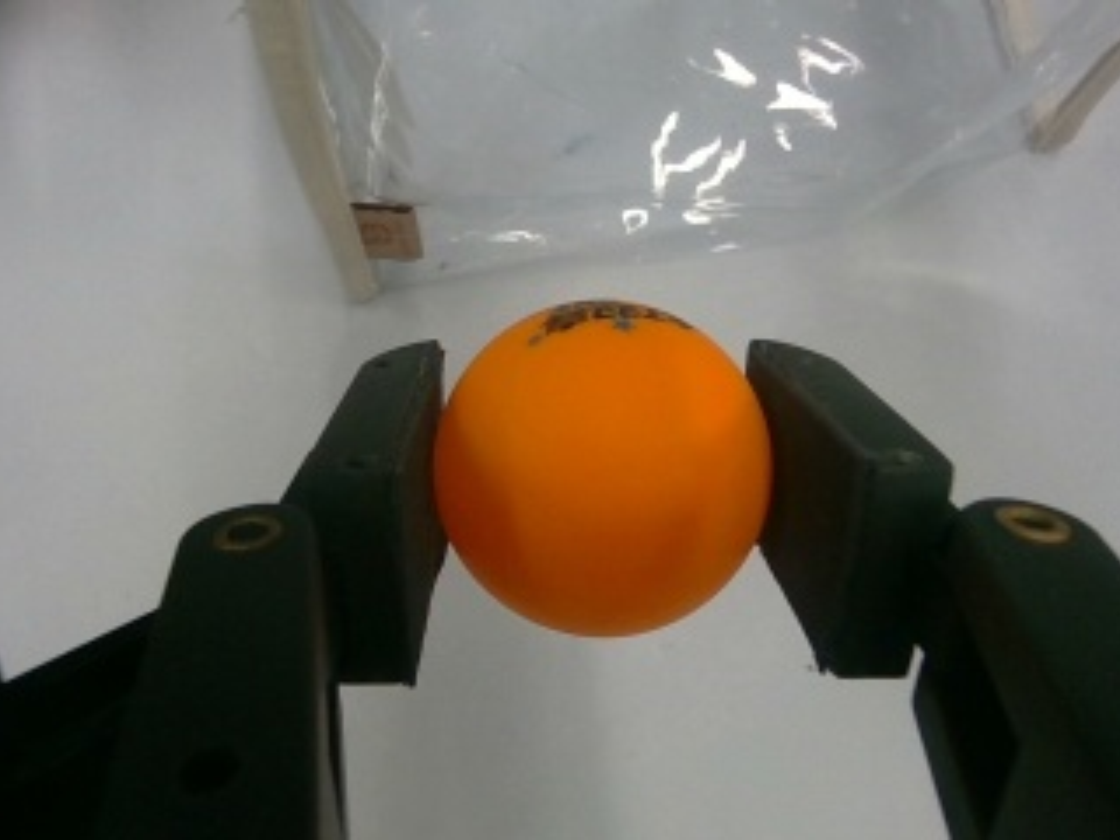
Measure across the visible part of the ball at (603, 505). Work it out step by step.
True size ≈ 4.2 cm
Opposite edges: (603, 302), (603, 635)
Size in pixels = 635 − 302 = 333 px
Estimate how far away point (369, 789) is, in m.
0.247
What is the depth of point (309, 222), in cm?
27.3
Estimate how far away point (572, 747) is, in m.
0.245
